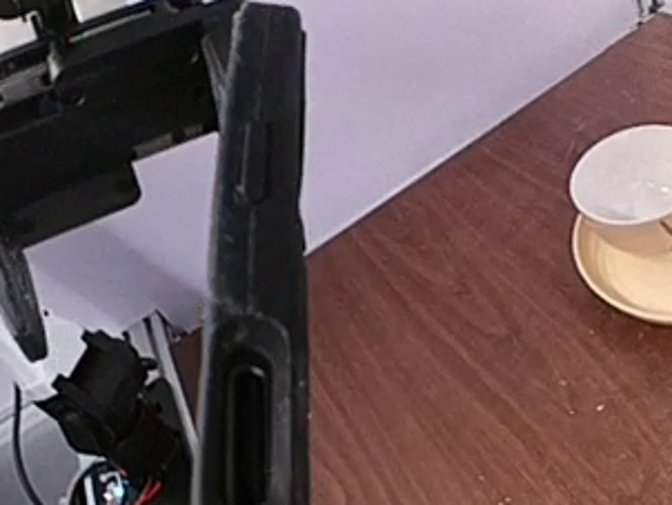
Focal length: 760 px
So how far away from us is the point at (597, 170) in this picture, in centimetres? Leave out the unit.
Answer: 59.3
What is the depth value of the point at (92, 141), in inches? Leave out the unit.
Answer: 9.9
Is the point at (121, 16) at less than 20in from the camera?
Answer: Yes.
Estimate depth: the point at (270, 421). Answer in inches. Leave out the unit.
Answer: 3.1
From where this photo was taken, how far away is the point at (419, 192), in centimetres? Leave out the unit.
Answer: 79.4
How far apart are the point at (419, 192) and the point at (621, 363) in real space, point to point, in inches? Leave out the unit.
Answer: 12.7
